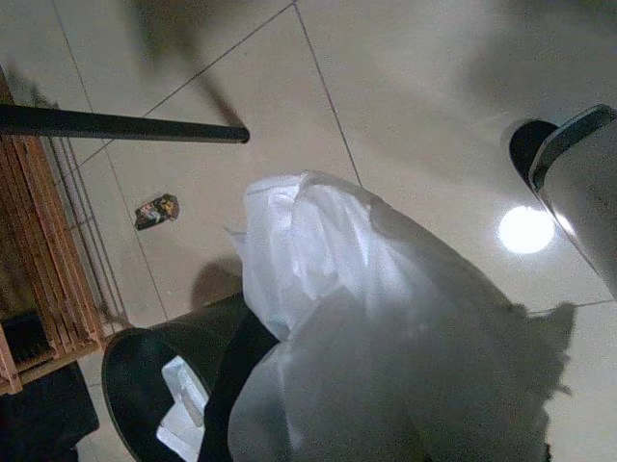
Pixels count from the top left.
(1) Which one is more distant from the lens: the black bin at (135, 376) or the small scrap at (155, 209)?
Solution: small scrap
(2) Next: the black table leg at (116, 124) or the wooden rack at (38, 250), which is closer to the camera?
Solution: black table leg
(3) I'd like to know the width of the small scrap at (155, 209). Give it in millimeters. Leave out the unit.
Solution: 51
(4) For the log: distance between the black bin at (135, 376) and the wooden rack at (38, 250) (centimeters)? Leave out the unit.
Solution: 47.1
